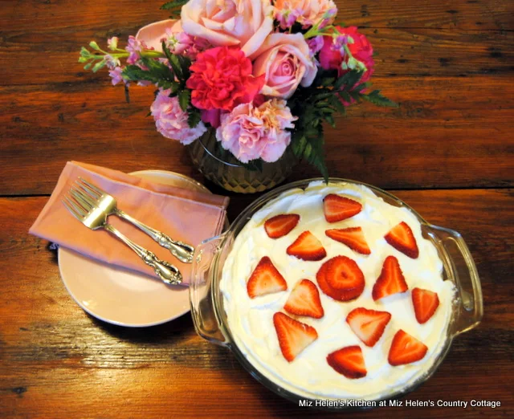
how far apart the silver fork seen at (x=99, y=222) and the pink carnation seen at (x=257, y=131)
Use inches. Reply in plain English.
Straight-line distance, the silver fork seen at (x=99, y=222) to the pink carnation seen at (x=257, y=131): 9.5 inches.
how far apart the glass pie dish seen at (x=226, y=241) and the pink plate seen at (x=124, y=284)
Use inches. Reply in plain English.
Straight-line distance, the glass pie dish seen at (x=226, y=241) to the pink plate seen at (x=124, y=284): 4.8 inches.
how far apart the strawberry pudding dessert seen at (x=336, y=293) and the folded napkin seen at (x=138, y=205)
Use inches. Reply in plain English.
Straight-line distance, the strawberry pudding dessert seen at (x=336, y=293) to the folded napkin seen at (x=138, y=205): 9.5 inches.
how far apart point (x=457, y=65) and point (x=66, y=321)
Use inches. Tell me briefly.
Straight-line distance, point (x=457, y=65) to point (x=66, y=321): 22.5 inches.
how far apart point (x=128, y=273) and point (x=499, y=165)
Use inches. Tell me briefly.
Straight-line distance, point (x=128, y=273) to point (x=499, y=165): 17.8 inches.
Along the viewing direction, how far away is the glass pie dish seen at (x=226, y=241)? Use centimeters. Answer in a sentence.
The glass pie dish seen at (x=226, y=241) sits 63.7 centimeters from the camera.
